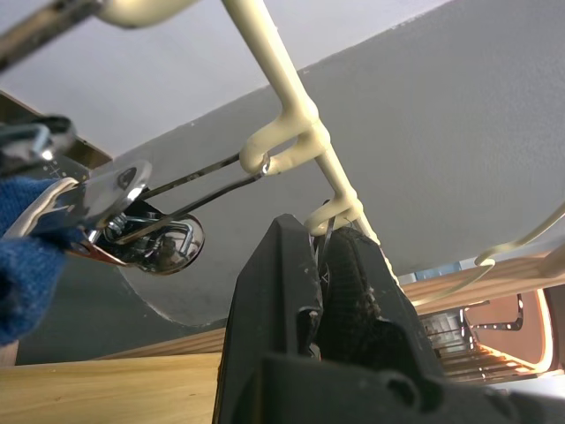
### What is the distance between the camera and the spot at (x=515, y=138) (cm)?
58.4 centimeters

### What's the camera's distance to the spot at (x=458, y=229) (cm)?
59.3 centimeters

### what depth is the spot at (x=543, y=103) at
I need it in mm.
577 millimeters

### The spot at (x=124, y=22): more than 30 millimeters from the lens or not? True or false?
True

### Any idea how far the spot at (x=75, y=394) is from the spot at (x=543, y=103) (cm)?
74.7 centimeters

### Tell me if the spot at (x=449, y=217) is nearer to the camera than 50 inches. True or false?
True

